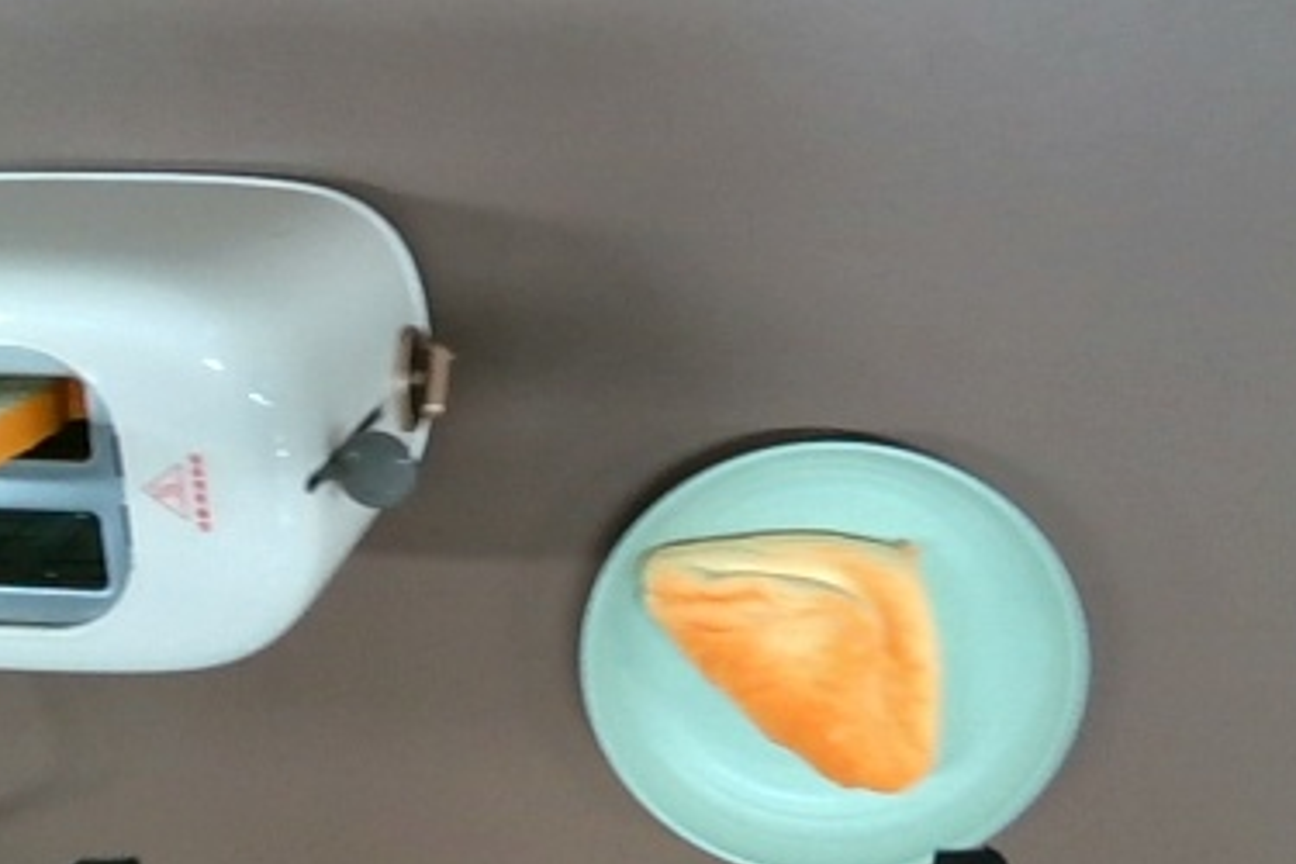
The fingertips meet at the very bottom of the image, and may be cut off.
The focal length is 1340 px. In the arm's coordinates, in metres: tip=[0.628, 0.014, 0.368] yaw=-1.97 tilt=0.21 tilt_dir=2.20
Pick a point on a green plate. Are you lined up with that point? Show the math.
Green plate: pixel (686, 751)
Going straight down, the gripper lands at: (720, 228)
Offset right in the image ≈ -0.013 m
Offset up in the image ≈ -0.224 m
Image right, in the arm's axes = (cos(yaw), sin(yaw)) = (cos(-1.97), sin(-1.97)) = (-0.389, -0.921)
Image up, in the arm's axes = (-sin(yaw), cos(yaw)) = (0.921, -0.389)
Move = offset right * image right + offset up * image up = -0.013 * (-0.389, -0.921) + (-0.224) * (0.921, -0.389) = (-0.201, 0.099) m
New position = tip + move = (0.628, 0.014) + (-0.201, 0.099) = (0.427, 0.113) m
Length of the move = sqrt((-0.201)^2 + 0.099^2) = 0.224 m
Lined up (within 0.02 m)? 0.224 >= 0.02, so no
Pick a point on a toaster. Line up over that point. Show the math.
Toaster: pixel (233, 326)
Going straight down, the gripper lands at: (720, 228)
Offset right in the image ≈ -0.127 m
Offset up in the image ≈ 0.002 m
Image right, in the arm's axes = (cos(yaw), sin(yaw)) = (cos(-1.97), sin(-1.97)) = (-0.389, -0.921)
Image up, in the arm's axes = (-sin(yaw), cos(yaw)) = (0.921, -0.389)
Move = offset right * image right + offset up * image up = -0.127 * (-0.389, -0.921) + 0.002 * (0.921, -0.389) = (0.051, 0.116) m
New position = tip + move = (0.628, 0.014) + (0.051, 0.116) = (0.679, 0.130) m
Length of the move = sqrt(0.051^2 + 0.116^2) = 0.127 m
Already lined up (within 0.02 m)? 0.127 >= 0.02, so no
